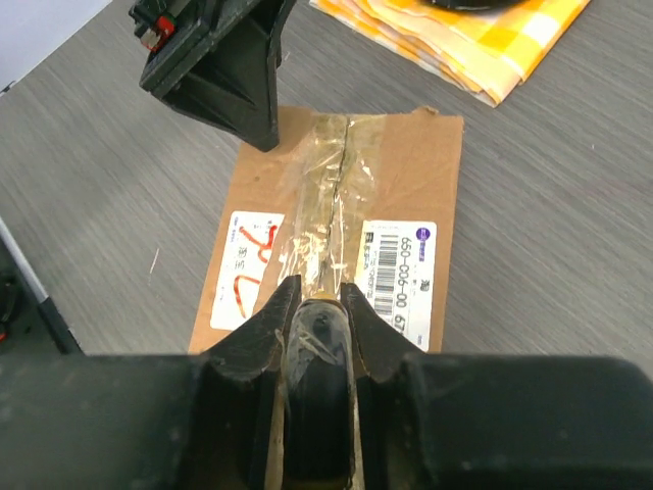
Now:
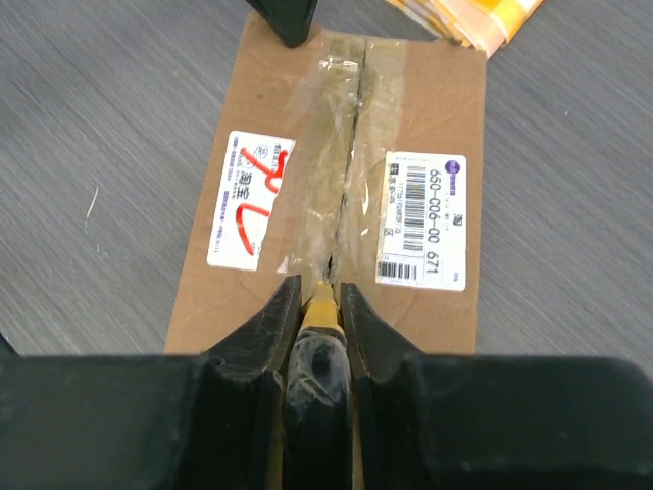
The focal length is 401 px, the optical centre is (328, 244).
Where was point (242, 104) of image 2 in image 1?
[243, 188]
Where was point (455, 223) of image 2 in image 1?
[422, 288]
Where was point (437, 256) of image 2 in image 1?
[403, 320]
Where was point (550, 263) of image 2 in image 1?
[570, 310]
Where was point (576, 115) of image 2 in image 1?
[606, 148]
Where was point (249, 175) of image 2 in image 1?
[245, 249]
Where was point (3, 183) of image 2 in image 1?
[94, 248]
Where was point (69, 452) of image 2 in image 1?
on the gripper
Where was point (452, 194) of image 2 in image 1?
[421, 260]
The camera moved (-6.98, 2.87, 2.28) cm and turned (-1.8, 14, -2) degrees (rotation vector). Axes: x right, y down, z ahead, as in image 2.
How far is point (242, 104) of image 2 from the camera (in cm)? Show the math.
Same point in image 1: (243, 188)
Lens distortion: small
Without the rotation = (243, 188) rotated by (1.8, -14, 2) degrees = (134, 164)
Parallax in x = 134 - 242 = -108 px
Pixels from centre = 134 - 328 = -194 px
Depth = (focal length * move right - pixels from centre * move ahead) / parallax = (401 * (-6.98) - (-194) * 2.28) / (-108) = (-2798.98 - (-442.32)) / (-108) = -2356.66 / (-108) = 21.8 cm
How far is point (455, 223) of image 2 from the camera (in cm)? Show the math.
Same point in image 1: (422, 288)
Lens distortion: small
Without the rotation = (422, 288) rotated by (1.8, -14, 2) degrees = (321, 276)
Parallax in x = 321 - 455 = -134 px
Pixels from centre = 321 - 328 = -7 px
Depth = (focal length * move right - pixels from centre * move ahead) / parallax = (401 * (-6.98) - (-7) * 2.28) / (-134) = (-2798.98 - (-15.96)) / (-134) = -2783.02 / (-134) = 20.8 cm
